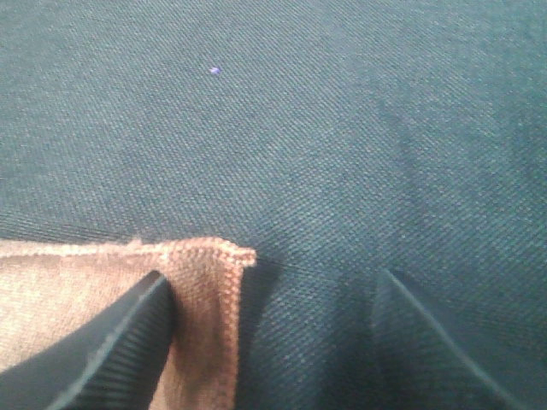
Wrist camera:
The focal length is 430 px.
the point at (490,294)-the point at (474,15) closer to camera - the point at (490,294)
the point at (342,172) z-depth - 16cm
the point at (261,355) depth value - 13cm
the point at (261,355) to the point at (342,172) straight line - 7cm
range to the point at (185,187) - 16cm
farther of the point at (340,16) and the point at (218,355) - the point at (340,16)
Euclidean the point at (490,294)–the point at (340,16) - 14cm
